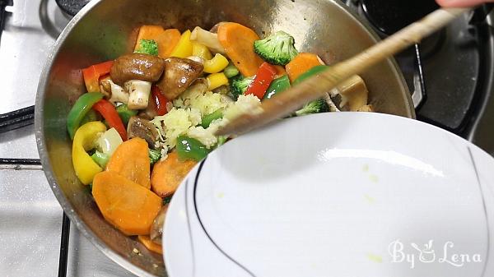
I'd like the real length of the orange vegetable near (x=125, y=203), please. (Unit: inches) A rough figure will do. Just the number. 2
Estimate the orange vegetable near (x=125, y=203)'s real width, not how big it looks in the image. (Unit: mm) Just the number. 35
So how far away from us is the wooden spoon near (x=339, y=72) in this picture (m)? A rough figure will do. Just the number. 0.47
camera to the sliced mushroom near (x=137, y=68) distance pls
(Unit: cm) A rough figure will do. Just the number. 59
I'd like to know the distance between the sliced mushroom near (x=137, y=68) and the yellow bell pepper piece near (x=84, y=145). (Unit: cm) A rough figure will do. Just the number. 7
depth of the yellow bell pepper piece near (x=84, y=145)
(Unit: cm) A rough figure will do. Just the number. 59
